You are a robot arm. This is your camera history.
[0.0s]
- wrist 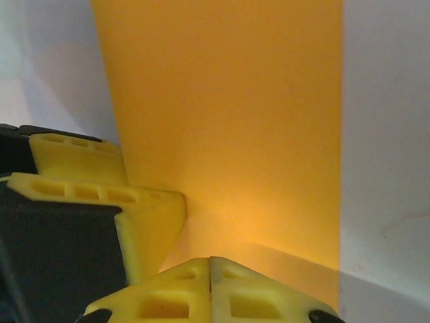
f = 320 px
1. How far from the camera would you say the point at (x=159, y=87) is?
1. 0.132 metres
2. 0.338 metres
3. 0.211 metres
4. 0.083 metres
1.
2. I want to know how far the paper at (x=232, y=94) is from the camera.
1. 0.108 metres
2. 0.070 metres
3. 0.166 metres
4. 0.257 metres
1.
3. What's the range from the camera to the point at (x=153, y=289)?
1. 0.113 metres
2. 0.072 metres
2.
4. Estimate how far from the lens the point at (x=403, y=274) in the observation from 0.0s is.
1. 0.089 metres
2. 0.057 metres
1.
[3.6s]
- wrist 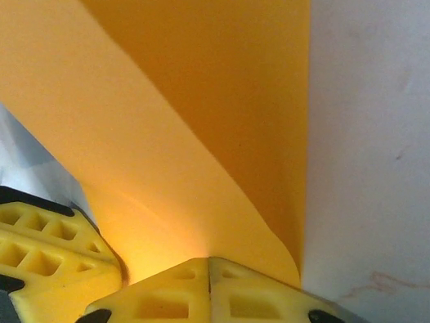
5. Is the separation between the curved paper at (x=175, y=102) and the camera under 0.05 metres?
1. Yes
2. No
2.
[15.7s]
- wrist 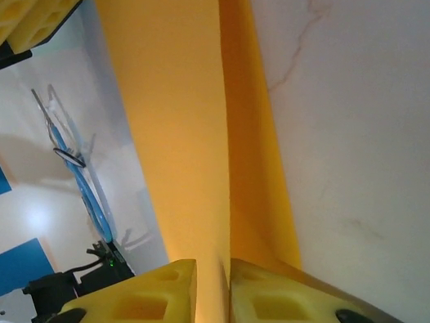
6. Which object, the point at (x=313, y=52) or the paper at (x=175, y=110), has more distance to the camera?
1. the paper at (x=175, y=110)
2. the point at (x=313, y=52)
1.
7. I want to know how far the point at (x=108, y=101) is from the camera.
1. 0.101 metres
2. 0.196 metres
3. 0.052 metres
2.
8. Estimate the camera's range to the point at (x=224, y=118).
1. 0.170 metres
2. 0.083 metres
2.
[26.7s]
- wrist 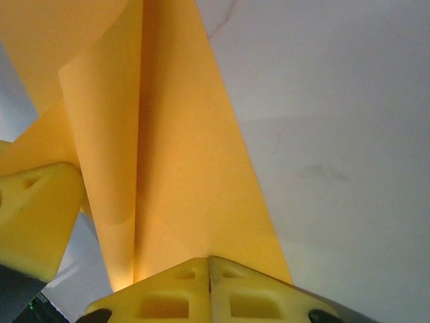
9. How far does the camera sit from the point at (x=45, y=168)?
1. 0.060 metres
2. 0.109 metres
2.
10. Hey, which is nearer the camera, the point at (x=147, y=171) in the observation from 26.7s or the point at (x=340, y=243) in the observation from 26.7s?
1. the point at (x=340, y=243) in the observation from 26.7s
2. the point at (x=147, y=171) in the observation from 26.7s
1.
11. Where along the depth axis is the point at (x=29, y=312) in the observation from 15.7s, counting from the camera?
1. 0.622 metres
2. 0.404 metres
2.
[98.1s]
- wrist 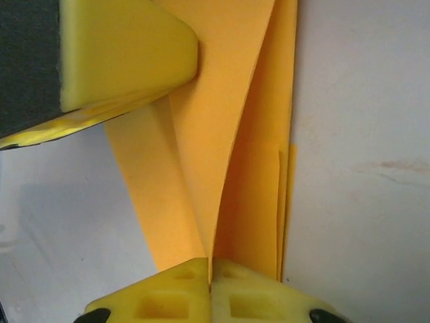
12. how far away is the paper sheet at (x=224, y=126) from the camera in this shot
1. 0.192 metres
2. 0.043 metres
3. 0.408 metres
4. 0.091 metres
4.
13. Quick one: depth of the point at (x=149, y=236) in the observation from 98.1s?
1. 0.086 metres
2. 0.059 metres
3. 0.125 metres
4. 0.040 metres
3.
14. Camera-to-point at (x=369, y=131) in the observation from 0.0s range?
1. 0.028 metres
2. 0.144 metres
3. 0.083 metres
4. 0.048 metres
3.
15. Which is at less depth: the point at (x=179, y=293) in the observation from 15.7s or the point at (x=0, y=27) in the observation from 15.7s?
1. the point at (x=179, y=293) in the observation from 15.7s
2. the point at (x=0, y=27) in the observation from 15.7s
1.
